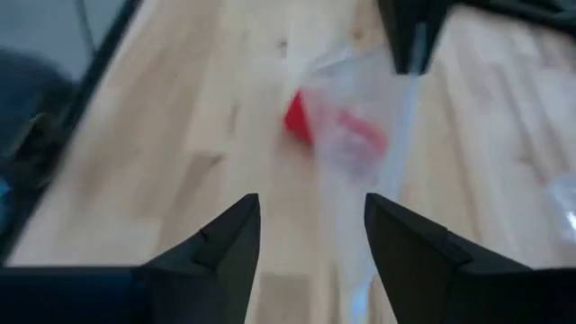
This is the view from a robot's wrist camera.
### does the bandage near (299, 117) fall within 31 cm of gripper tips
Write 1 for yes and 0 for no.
1

